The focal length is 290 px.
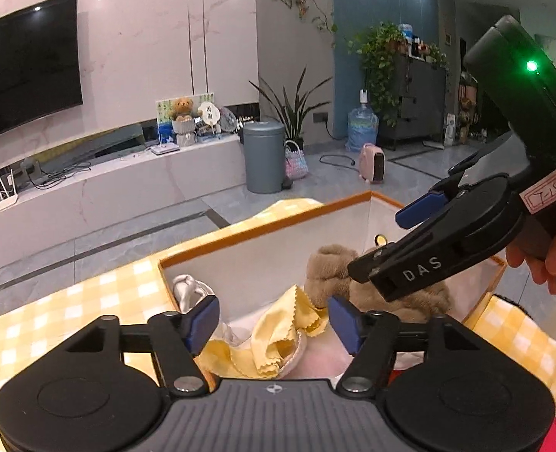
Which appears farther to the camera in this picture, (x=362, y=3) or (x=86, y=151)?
(x=362, y=3)

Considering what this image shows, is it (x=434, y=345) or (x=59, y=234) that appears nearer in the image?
(x=434, y=345)

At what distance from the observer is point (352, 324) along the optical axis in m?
0.10

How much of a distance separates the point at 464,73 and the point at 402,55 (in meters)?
2.51

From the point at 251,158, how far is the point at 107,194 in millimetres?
810

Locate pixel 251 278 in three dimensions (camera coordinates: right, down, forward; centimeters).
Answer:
(-2.9, 5.6, 30.7)

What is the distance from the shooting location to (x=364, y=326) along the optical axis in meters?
0.10

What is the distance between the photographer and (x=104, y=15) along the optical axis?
1035 mm

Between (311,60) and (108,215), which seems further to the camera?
(311,60)

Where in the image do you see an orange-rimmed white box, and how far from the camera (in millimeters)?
(265, 227), 300 millimeters

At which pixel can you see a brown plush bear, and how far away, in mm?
(334, 271), 237 mm

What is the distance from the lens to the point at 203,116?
63.45 inches

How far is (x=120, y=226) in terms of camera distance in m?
1.36

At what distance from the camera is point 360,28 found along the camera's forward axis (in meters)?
2.03

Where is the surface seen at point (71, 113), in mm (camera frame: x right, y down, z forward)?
(-1133, -626, 1189)

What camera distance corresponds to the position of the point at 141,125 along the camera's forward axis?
1.49 m

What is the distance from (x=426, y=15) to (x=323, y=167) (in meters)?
2.65

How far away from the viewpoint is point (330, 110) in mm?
2273

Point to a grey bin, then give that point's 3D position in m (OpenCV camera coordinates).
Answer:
(264, 156), at (-0.075, -0.379, 1.542)

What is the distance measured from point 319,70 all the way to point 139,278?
215.9cm

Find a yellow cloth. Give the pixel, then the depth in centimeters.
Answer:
(273, 339), 18.8 centimeters
